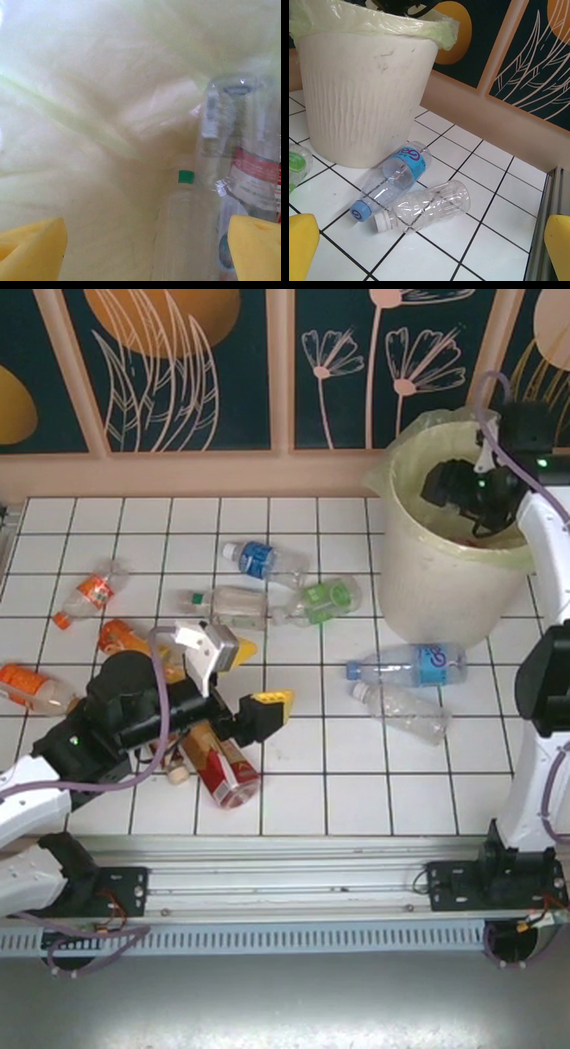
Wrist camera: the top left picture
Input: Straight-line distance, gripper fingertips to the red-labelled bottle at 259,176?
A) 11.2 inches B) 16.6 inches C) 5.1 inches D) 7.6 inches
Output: C
